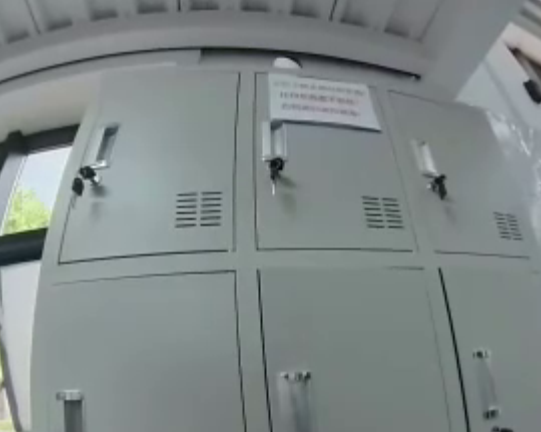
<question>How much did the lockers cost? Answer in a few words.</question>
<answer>Can't tell from the photo</answer>
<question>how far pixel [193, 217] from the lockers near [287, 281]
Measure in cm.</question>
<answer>Somewhere around 17 cm.</answer>
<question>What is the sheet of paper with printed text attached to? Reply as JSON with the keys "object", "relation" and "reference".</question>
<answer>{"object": "sheet of paper", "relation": "on", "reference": "upper middle locker door"}</answer>
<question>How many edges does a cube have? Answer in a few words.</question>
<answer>Twelve edges</answer>
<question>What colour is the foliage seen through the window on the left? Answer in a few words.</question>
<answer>Green</answer>
